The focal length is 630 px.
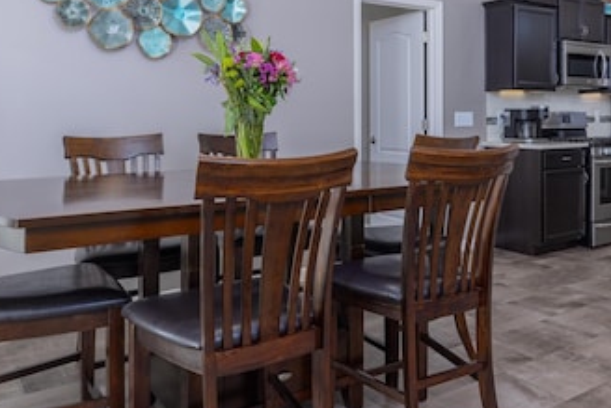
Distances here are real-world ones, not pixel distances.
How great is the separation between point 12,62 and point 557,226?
397 centimetres

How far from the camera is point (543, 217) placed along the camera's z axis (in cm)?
481

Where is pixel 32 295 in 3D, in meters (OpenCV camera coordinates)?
(-0.79, 0.26, 1.95)

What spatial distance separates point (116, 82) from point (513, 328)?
8.34 feet

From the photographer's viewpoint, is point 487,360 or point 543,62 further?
point 543,62

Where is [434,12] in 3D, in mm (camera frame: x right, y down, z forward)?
(1036, -1532, 4841)

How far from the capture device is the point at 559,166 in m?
4.86

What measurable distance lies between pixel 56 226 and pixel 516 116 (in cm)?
446

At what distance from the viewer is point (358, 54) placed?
174 inches

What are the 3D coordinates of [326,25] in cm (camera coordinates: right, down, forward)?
(15, -124, 426)

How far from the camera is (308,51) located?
4.20 m

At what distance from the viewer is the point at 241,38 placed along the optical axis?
12.8 ft

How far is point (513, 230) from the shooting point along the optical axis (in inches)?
198

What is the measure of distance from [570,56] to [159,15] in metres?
3.54

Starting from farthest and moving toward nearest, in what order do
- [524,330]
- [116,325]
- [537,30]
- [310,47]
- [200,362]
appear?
[537,30] → [310,47] → [524,330] → [116,325] → [200,362]

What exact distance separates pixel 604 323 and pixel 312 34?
2.53m

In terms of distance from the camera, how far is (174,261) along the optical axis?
271cm

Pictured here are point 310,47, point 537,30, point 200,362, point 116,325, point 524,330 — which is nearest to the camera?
point 200,362

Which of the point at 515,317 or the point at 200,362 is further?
the point at 515,317

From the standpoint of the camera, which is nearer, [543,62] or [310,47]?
[310,47]

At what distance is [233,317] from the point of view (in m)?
1.70

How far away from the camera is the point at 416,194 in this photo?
71.0 inches

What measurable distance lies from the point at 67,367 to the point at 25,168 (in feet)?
3.65
